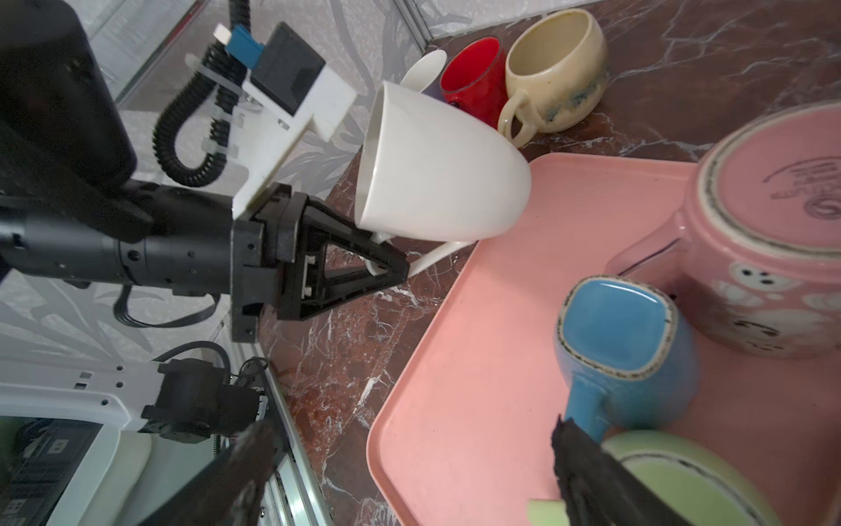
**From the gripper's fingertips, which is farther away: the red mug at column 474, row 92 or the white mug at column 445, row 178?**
The red mug

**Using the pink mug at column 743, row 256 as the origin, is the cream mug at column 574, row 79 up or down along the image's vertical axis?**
Up

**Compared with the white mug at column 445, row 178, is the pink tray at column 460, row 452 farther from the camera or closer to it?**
Farther

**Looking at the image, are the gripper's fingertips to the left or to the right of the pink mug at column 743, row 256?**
Left

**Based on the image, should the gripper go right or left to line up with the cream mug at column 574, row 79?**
Right

